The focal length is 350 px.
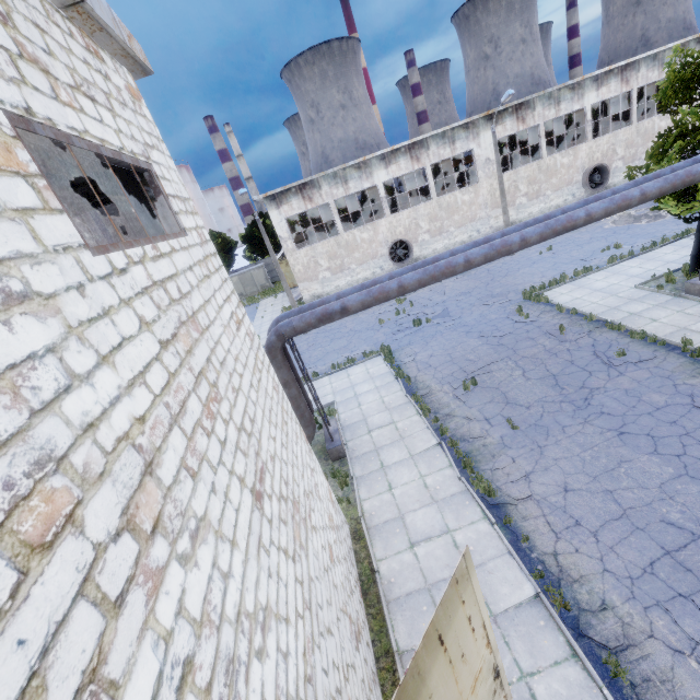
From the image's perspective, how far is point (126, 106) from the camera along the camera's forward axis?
4.89m

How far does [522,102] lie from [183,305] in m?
33.5

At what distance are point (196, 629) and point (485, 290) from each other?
22837 mm

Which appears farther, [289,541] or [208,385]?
[289,541]

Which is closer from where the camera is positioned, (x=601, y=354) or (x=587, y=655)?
(x=587, y=655)

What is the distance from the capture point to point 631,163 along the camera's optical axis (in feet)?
99.7

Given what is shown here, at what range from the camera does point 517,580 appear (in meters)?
7.30

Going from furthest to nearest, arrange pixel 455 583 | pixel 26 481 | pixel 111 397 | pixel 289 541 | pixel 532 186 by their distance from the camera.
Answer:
pixel 532 186
pixel 289 541
pixel 455 583
pixel 111 397
pixel 26 481

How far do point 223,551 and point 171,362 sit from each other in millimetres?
1782

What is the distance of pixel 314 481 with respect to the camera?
7715 millimetres

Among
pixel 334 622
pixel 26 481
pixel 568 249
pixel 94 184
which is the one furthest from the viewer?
pixel 568 249

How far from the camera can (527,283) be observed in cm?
2097

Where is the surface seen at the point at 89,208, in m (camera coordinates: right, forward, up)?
(-4.55, 6.10, 2.47)

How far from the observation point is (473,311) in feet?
65.9

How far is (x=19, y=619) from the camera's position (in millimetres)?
1386

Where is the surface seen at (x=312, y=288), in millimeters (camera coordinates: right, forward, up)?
(-3206, 29734, 5250)

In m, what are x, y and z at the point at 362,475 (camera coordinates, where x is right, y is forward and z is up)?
(0.41, 11.52, -4.12)

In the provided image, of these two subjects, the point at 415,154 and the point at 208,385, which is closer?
the point at 208,385

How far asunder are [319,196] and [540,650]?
2785 centimetres

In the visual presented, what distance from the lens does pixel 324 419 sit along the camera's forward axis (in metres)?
12.2

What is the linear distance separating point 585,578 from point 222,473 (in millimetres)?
7696

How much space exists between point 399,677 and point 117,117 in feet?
32.9

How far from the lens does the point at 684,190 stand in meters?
13.7
